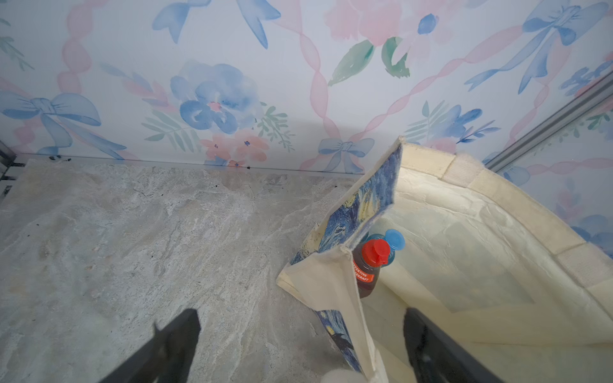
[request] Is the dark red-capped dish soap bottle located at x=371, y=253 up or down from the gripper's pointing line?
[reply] down
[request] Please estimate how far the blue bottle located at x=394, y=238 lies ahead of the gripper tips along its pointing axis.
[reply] ~19.2 cm
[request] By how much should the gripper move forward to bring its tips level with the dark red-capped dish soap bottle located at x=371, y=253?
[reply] ~14.1 cm
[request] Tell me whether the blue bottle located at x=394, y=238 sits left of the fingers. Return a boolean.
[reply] false
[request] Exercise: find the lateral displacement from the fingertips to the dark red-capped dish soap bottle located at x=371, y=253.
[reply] right 8.5 cm
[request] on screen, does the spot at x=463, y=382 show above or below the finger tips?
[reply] below
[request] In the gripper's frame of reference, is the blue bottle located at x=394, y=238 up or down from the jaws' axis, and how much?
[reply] down 10.8 cm
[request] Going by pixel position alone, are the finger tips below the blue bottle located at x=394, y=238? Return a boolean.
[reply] true
